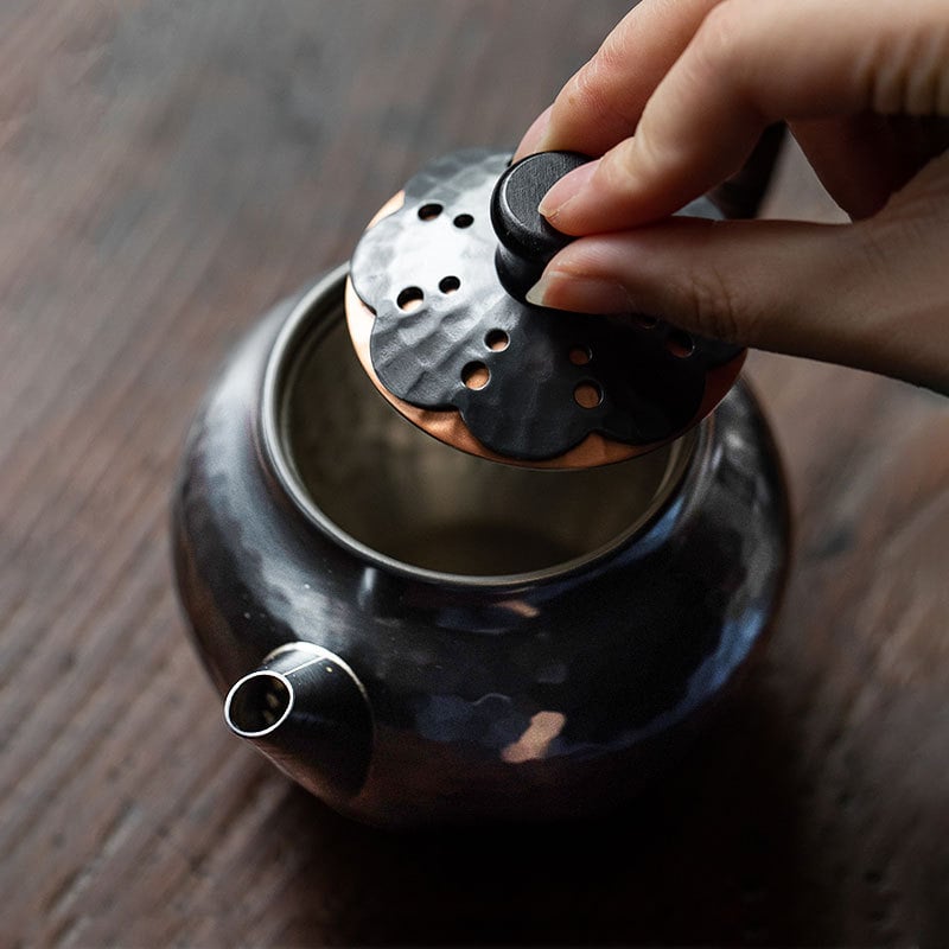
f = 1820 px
Input: is the perforated lid at pixel (507, 339) thinner than 40 millimetres across
Output: no
Input: check: width of the kettle spout < 40 millimetres?
Output: yes
Input: What distance is the kettle spout from the camera at? Answer in mm. A rough figure will do.
Output: Depth: 315 millimetres.
Input: For this image, determine the depth of the metal inner rim at pixel (288, 475). Answer in mm. A rough figure will do.
Output: The depth is 334 millimetres.
Input: For this photo, is the perforated lid at pixel (507, 339) or the kettle mouth at pixel (434, 478) closer to the camera?
Output: The nearer one is the perforated lid.
